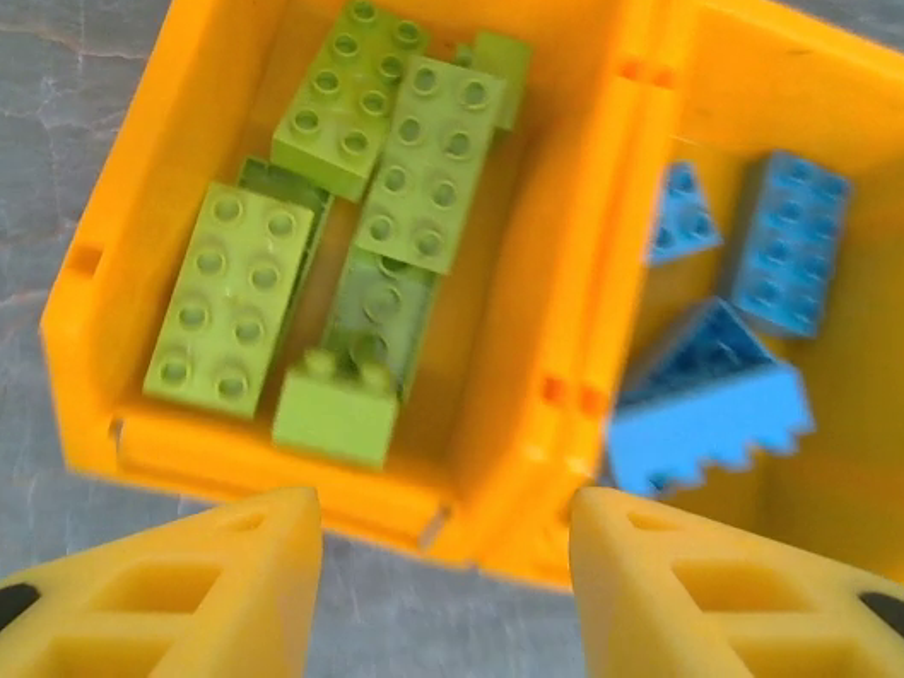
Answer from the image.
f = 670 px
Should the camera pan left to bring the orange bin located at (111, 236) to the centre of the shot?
Yes
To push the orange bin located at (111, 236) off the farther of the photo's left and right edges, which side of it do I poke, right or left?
Left
